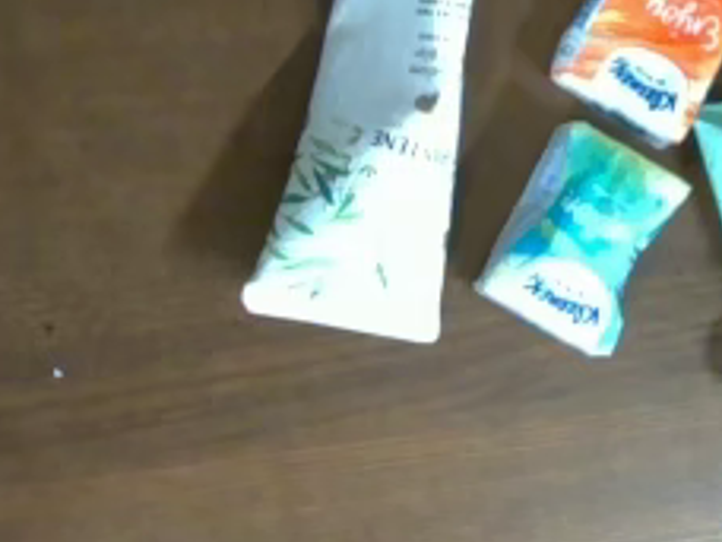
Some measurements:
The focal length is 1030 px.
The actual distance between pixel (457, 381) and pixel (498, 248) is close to 5.5 centimetres.
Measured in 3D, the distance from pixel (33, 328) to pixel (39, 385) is 2.0 centimetres.
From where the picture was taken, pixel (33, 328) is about 37.4 centimetres away.
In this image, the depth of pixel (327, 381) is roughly 38.5 centimetres.
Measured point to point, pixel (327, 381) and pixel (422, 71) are 12.0 centimetres apart.
